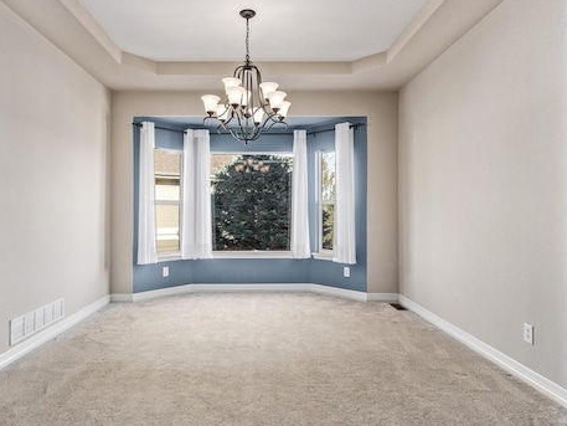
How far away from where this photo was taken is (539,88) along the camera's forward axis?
2717 mm

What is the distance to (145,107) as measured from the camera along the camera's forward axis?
4996mm

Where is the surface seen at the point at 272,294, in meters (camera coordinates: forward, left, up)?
(5.60, 0.16, -1.09)

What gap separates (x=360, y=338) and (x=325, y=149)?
9.46 feet

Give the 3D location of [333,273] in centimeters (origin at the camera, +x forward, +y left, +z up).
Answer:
(570, -66, -82)

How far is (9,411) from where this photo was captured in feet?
7.31

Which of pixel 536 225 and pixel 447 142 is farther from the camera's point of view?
pixel 447 142

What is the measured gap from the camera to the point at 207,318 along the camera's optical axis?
433 cm

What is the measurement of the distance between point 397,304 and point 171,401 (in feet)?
11.0

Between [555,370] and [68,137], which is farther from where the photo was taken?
[68,137]

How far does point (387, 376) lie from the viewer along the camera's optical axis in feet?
9.38

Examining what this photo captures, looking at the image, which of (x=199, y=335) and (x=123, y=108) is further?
(x=123, y=108)

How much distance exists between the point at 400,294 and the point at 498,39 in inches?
121

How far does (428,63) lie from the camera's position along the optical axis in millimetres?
4299

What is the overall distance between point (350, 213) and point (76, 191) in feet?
10.5

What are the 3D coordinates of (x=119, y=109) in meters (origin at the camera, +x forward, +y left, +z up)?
(4.97, 2.01, 1.26)

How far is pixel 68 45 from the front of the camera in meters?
3.58

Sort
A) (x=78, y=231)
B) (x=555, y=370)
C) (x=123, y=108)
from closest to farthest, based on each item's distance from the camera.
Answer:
(x=555, y=370) → (x=78, y=231) → (x=123, y=108)

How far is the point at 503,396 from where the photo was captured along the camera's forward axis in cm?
260

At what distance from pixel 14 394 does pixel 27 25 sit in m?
2.70

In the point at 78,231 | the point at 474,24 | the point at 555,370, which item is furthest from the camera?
the point at 78,231

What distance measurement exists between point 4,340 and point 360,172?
4168mm

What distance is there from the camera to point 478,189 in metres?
3.42
